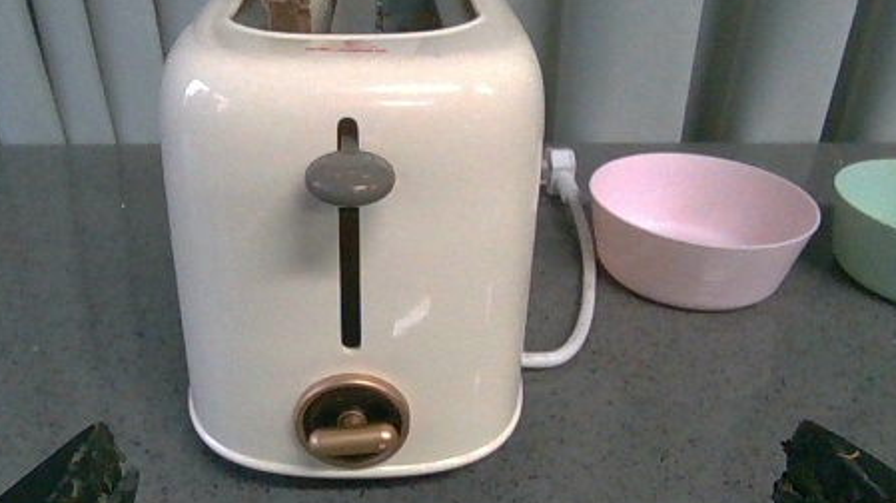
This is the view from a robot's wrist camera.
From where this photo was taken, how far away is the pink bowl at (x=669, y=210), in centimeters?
48.4
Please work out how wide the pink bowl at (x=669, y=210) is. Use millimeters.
101
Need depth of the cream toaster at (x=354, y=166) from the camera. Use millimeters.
208
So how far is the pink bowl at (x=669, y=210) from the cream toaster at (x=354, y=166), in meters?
0.333
